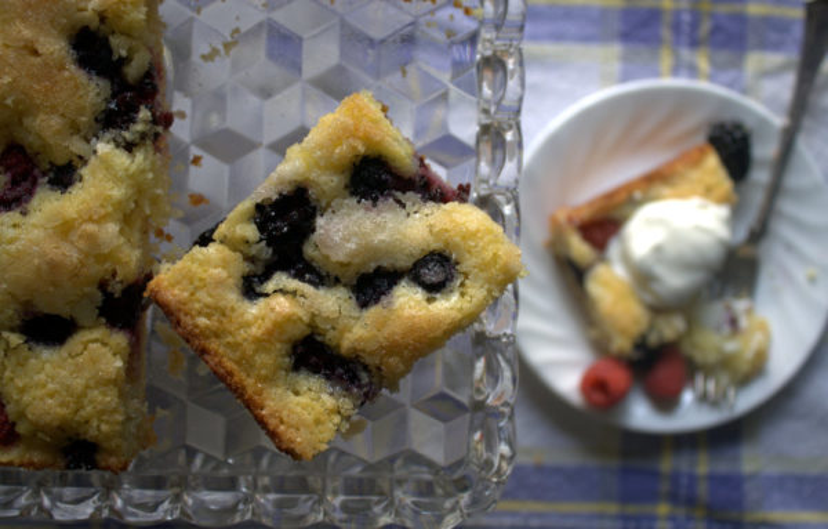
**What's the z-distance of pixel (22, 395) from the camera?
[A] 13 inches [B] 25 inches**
A

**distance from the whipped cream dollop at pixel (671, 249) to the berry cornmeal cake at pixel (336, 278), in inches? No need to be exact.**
6 inches

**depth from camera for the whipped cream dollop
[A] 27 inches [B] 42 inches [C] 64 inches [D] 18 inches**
D

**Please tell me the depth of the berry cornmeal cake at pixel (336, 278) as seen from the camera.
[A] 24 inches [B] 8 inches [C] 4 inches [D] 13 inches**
D

